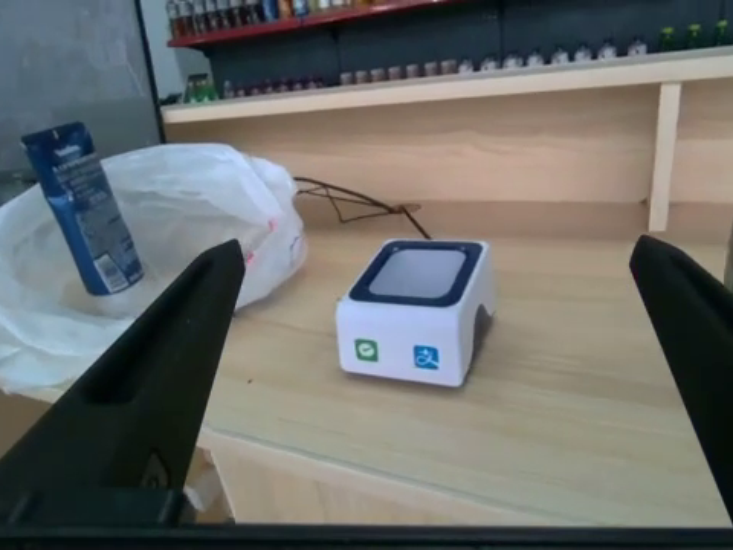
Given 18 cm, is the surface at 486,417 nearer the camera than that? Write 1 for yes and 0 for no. 0
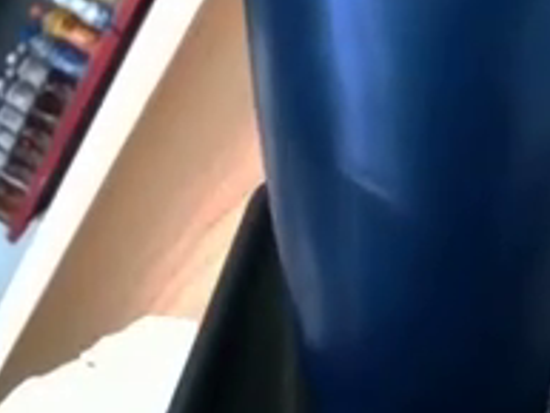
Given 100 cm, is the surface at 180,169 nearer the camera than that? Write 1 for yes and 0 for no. 1
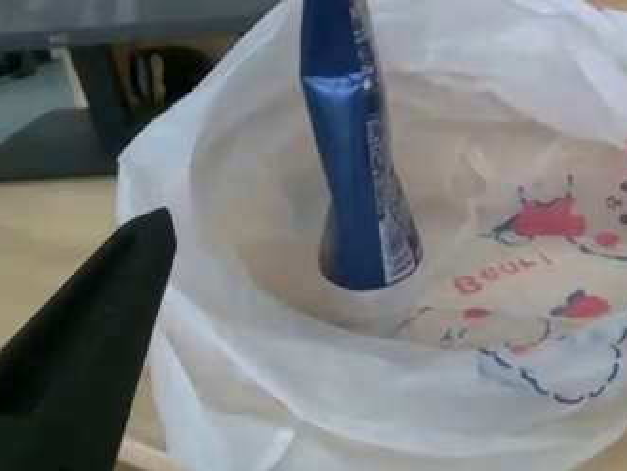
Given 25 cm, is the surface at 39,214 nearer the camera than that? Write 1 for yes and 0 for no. 0
